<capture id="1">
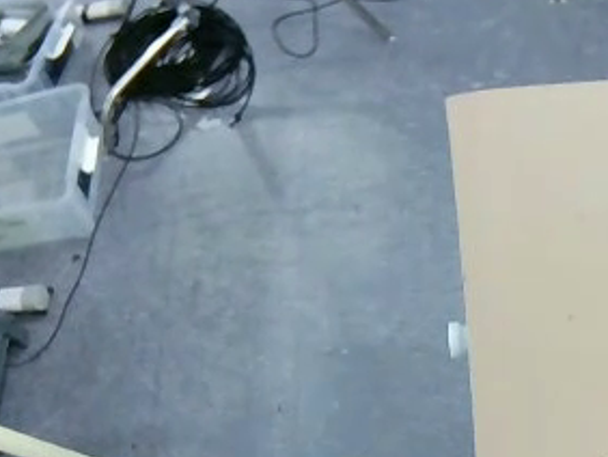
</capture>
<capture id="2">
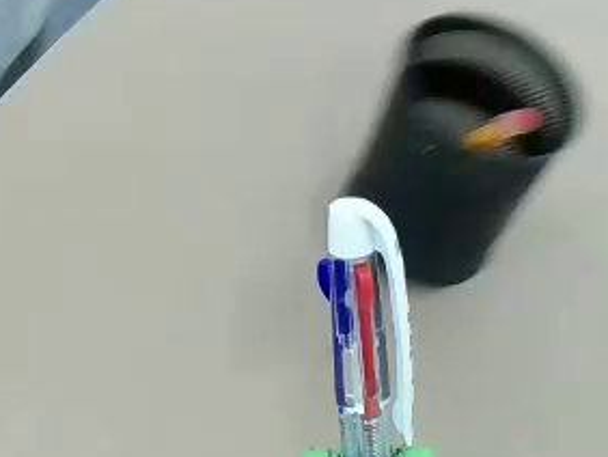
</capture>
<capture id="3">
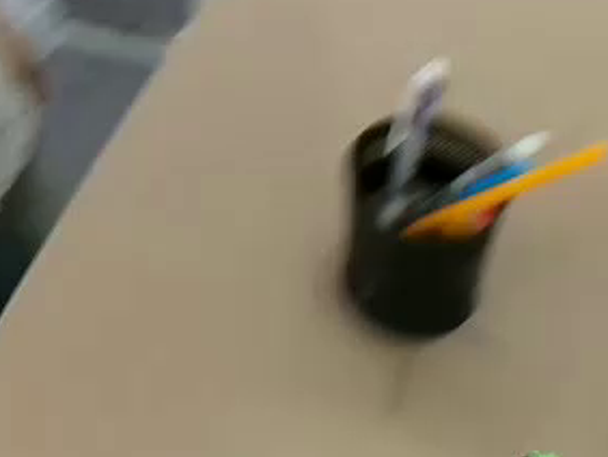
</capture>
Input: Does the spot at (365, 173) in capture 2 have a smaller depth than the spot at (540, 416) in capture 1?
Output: Yes.
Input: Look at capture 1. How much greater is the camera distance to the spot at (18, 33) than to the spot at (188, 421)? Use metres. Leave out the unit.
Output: 0.6
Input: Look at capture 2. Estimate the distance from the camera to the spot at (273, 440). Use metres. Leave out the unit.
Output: 0.3
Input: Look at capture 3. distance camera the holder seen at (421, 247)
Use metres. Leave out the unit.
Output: 0.4
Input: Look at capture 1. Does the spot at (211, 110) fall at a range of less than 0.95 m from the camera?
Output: No.
